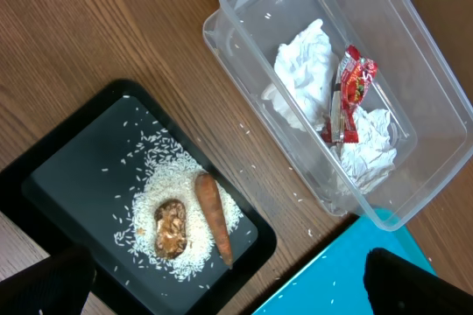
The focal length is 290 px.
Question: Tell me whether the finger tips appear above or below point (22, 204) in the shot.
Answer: The finger tips appear below point (22, 204) in the shot.

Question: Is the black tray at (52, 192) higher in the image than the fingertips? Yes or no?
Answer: Yes.

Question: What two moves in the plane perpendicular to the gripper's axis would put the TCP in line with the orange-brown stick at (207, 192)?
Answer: You'd move 3 centimeters left and 11 centimeters down.

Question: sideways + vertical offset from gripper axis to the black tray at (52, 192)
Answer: Shift 20 centimeters left and 10 centimeters down.

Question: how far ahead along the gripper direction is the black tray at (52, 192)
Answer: 20 centimeters more.

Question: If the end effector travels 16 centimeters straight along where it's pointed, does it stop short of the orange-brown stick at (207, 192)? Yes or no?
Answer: Yes

